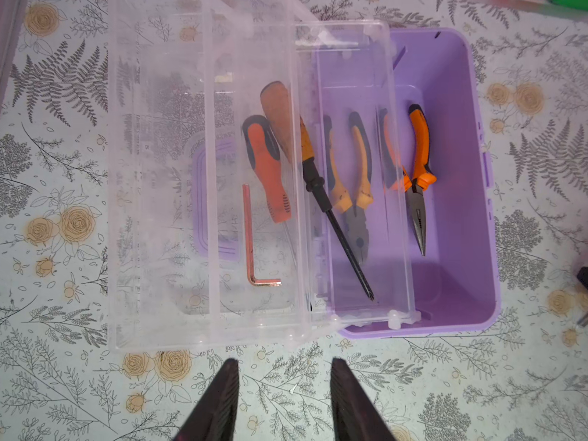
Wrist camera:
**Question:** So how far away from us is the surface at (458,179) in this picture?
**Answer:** Roughly 26.4 centimeters

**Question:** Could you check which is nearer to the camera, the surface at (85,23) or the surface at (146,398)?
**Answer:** The surface at (146,398)

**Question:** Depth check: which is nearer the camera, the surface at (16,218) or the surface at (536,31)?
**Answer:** The surface at (16,218)

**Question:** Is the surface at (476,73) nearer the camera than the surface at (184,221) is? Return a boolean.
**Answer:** False

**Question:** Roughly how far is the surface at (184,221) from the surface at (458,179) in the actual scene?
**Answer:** Roughly 30.2 centimeters

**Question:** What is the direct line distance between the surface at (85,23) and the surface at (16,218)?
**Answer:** Roughly 23.4 centimeters

